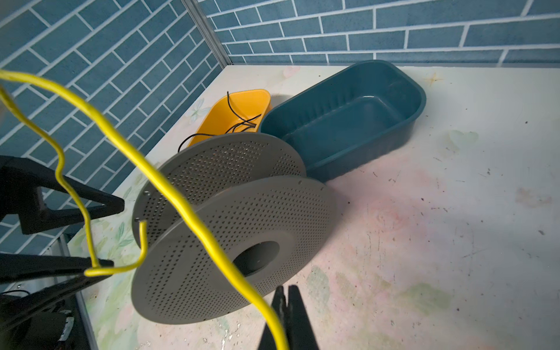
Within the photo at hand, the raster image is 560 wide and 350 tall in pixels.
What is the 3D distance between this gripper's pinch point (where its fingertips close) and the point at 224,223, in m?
0.08

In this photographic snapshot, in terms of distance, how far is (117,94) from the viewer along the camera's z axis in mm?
564

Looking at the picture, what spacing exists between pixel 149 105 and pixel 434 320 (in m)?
0.82

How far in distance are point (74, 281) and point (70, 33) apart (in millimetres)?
624

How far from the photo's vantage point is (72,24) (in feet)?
1.53

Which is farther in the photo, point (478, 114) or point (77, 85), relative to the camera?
point (77, 85)

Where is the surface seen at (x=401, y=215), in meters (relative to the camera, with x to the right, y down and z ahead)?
(0.157, 0.041, 0.266)

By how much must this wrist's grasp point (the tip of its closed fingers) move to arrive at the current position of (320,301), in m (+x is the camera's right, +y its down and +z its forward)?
(0.047, 0.090, 0.156)

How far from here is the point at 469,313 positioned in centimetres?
19.8

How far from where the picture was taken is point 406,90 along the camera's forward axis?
0.30m

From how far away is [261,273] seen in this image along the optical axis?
226 mm

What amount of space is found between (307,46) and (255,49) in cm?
21.0

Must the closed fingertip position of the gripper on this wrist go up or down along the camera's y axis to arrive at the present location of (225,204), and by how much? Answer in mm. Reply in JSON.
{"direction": "up", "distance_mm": 35}

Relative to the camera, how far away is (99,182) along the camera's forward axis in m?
0.59

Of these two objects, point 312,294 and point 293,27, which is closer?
point 312,294

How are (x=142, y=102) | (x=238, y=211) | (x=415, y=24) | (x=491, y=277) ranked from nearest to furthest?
(x=238, y=211), (x=491, y=277), (x=415, y=24), (x=142, y=102)

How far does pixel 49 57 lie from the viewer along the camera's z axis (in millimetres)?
455

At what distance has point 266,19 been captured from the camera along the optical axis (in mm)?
542

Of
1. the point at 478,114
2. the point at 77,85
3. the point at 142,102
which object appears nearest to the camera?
the point at 478,114

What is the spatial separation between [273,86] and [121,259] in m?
0.53

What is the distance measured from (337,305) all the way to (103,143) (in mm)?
721

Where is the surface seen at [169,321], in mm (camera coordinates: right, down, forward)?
(-107, 120, 183)

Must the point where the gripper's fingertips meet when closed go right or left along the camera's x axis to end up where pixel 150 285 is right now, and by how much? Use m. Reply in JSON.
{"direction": "left", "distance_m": 0.100}

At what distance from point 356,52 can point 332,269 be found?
1.530 ft

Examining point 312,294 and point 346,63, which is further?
point 346,63

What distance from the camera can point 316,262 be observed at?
276 mm

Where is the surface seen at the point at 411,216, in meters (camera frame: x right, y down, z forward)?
(0.167, 0.041, 0.261)
